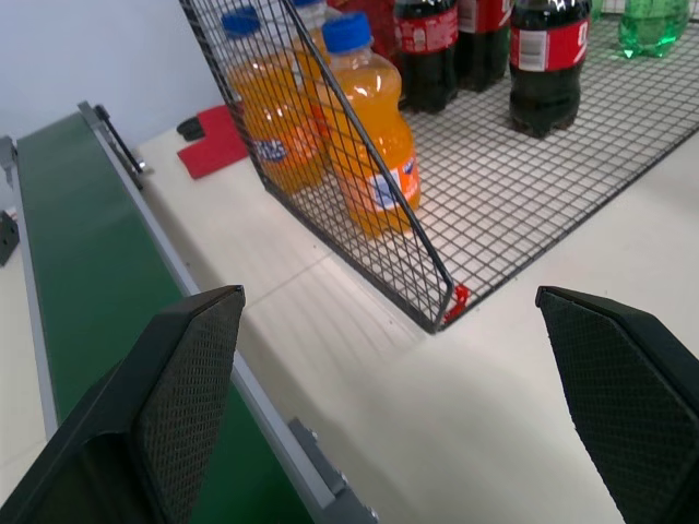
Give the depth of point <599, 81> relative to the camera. About 44.9 centimeters.
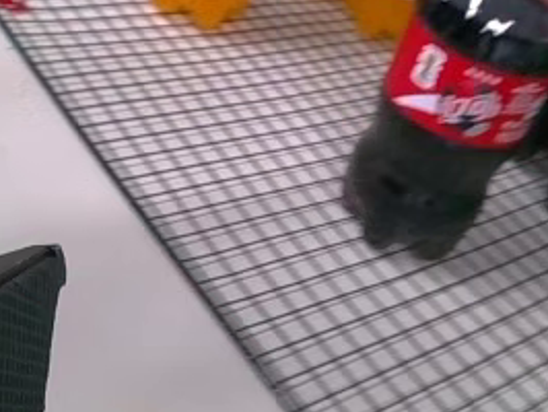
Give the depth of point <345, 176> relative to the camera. About 39.8 centimeters.
